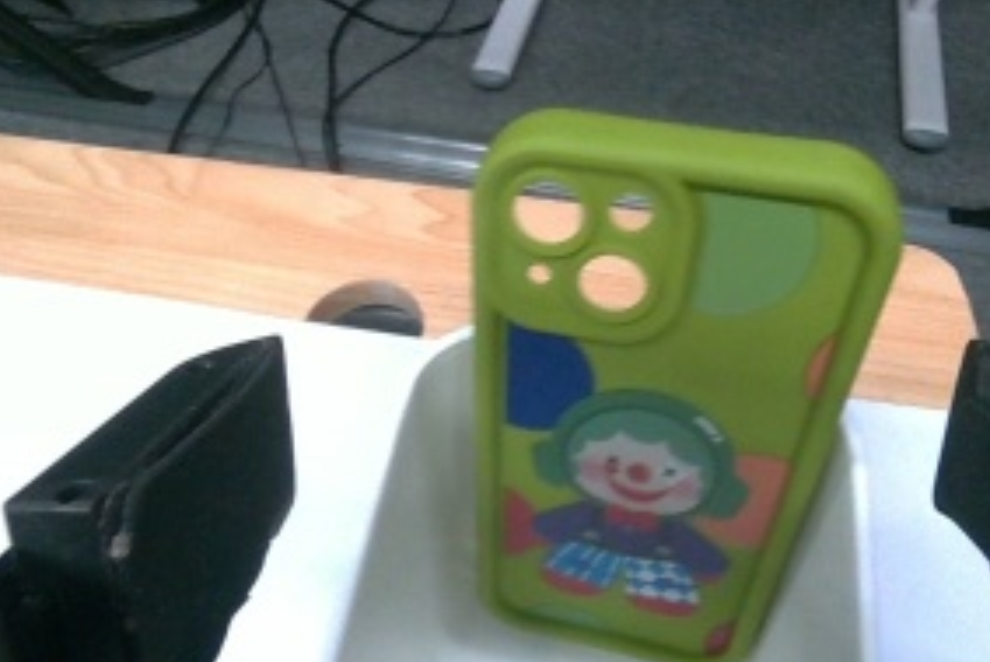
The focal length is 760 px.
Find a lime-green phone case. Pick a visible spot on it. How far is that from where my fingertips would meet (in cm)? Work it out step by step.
Where the fingertips would meet: pixel (597, 392), depth ≈ 11.2 cm
Lime-green phone case: pixel (680, 309), depth ≈ 14.5 cm
Ahead = object depth − fingertip depth = 14.5 − 11.2 = 3.3 cm
Right of the fingertips ≈ 1.9 cm
Down from the fingertips ≈ -1.3 cm
Straight-line distance = √(ahead² + right² + down²) = √(3.3² + 1.9² + (-1.3)²) = 4.0 cm
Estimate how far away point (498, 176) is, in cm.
13.4
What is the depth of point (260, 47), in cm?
143.0
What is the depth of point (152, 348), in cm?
28.6
